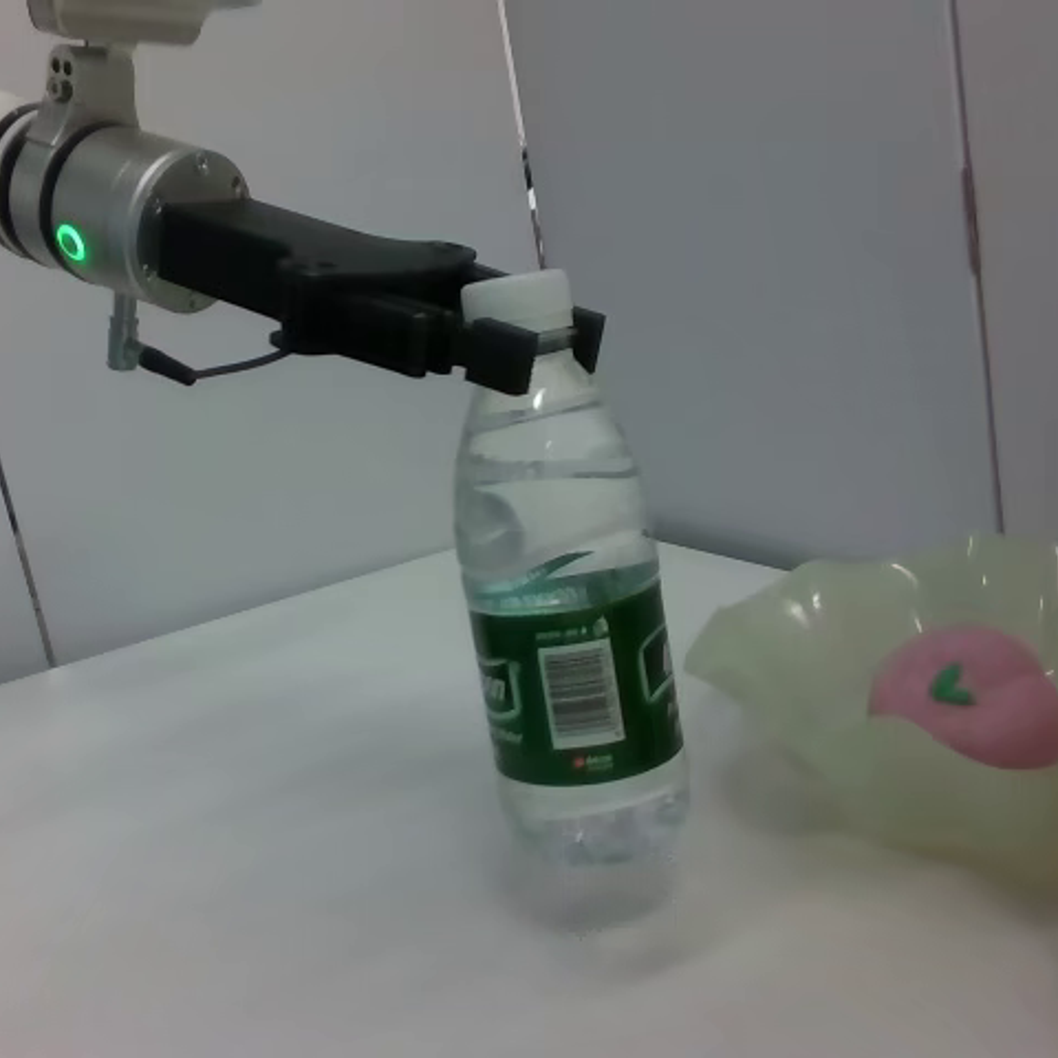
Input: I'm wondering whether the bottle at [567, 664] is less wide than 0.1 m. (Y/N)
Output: Y.
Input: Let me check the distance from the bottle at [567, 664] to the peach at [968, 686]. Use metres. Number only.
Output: 0.16
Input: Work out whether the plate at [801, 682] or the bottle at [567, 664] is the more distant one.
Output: plate
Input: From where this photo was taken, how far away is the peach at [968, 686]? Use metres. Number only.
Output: 0.46
